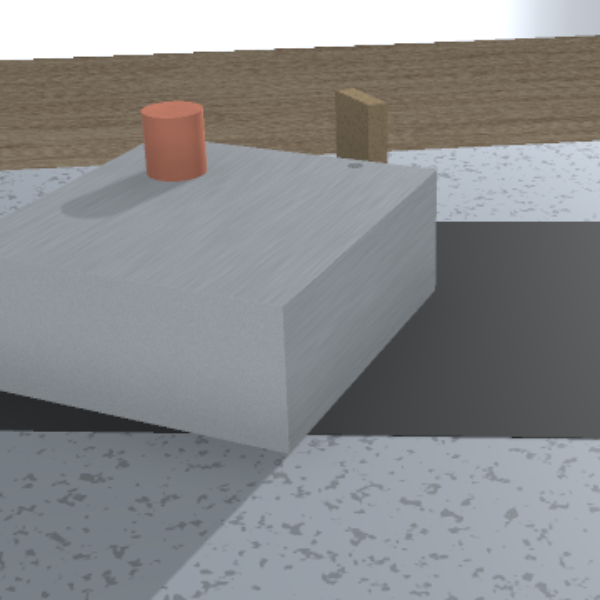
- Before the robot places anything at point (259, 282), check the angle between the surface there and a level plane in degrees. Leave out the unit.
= 0
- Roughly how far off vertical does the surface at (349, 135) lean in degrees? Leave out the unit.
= 0
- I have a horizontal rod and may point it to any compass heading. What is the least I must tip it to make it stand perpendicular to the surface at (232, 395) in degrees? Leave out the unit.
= 0
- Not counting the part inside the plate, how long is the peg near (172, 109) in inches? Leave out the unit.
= 1.3
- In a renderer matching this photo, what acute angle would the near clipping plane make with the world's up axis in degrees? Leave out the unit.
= 25
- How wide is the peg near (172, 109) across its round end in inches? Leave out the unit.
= 1.2
